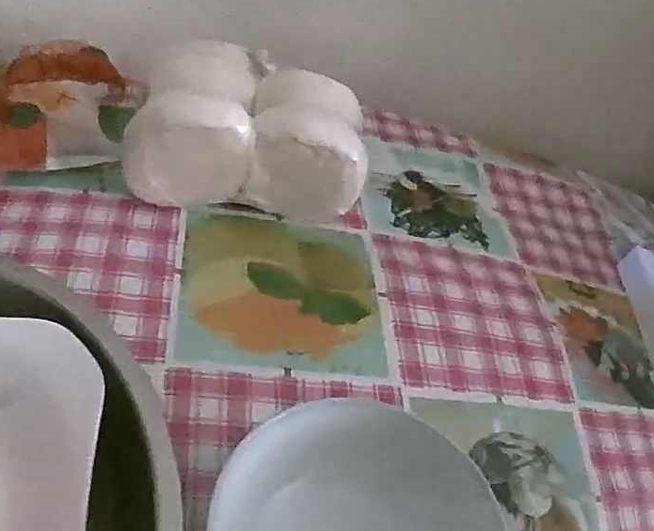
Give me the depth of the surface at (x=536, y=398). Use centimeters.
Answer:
Around 32.3 centimeters
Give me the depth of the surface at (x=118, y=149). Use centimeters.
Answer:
Around 34.4 centimeters
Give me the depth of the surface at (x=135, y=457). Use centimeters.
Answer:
Around 17.5 centimeters
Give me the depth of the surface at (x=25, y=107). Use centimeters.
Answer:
Around 32.3 centimeters
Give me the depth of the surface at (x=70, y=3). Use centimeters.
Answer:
Around 43.3 centimeters
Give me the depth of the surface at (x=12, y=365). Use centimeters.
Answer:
Around 18.9 centimeters
